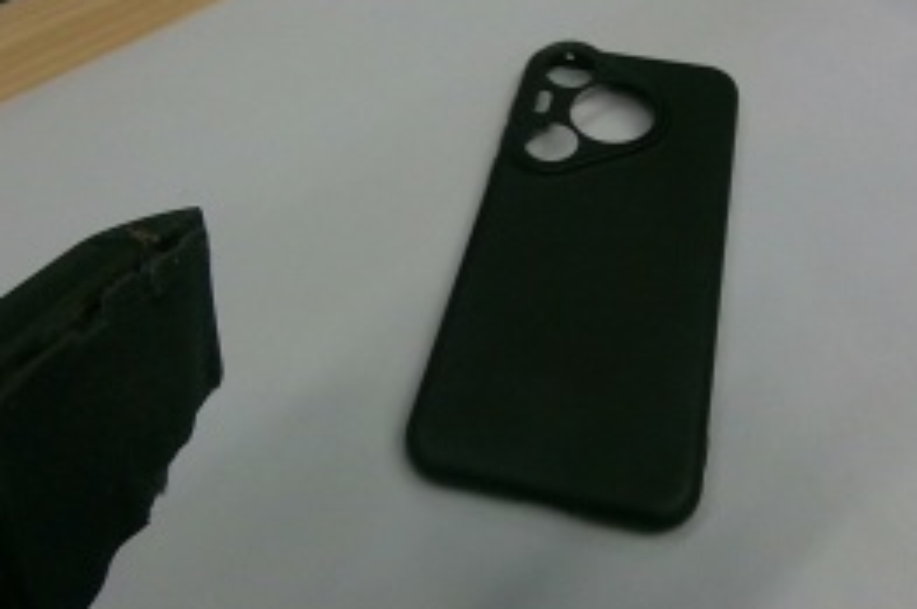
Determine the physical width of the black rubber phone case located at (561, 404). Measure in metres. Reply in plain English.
The real width of the black rubber phone case located at (561, 404) is roughly 0.075 metres.

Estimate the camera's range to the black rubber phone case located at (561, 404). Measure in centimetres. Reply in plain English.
From where the picture was taken, the black rubber phone case located at (561, 404) is about 20.2 centimetres away.

